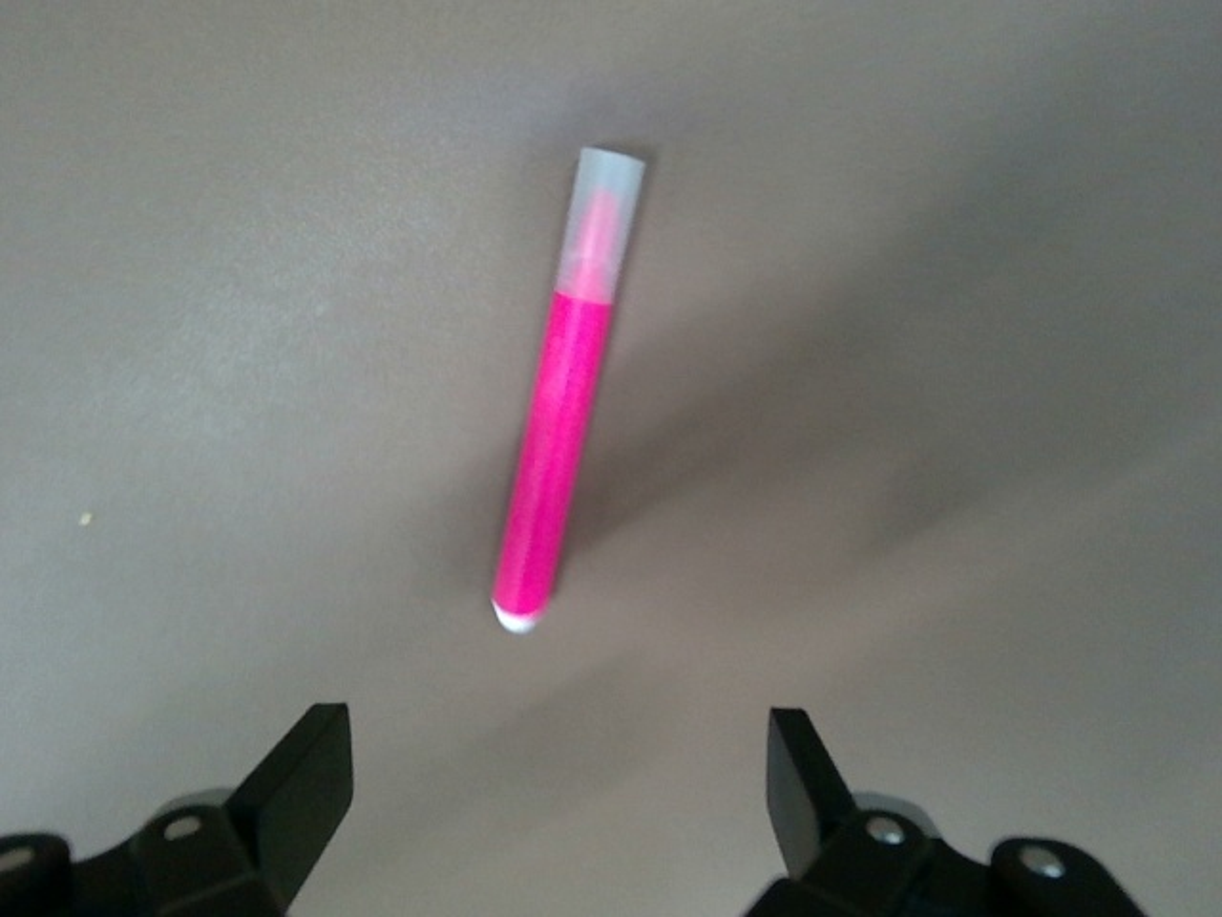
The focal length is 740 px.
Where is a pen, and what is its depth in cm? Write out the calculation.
Pixel: (562, 446)
Opposite edges: (509, 629), (614, 152)
Span in pixels = √((614 - 509)² + (629 - 152)²) = 488 px
Actual span ≈ 13.9 cm
Distance from the camera = focal length · actual span / span in pixels = 740 · 13.9 / 488 = 21.1 cm
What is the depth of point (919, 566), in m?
0.226
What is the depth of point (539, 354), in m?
0.202
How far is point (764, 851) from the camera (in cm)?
26.2
